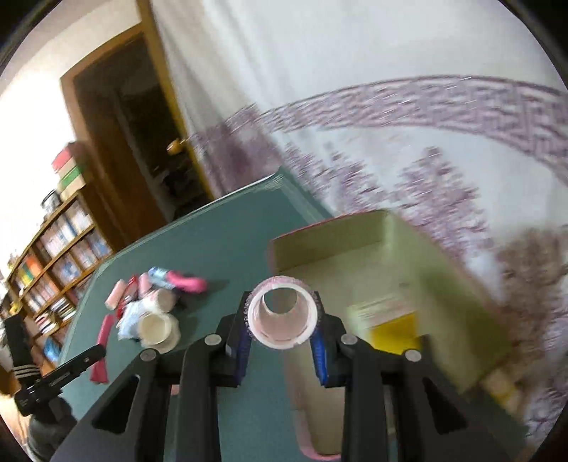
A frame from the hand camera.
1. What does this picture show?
A black gripper holds a round white object with a hole over a green table with an open box and a pile of small items, with a bookshelf, a door and a patterned curtain behind.
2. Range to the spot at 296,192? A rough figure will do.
approximately 51 cm
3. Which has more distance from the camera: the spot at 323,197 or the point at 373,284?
the spot at 323,197
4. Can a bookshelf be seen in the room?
Yes, on the left.
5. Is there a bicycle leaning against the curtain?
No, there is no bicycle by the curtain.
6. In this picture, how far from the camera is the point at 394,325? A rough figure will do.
approximately 14 cm
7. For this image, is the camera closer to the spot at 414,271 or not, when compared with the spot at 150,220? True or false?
true
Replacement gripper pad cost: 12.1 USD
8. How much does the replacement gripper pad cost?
The replacement gripper pad costs 12.1 USD.
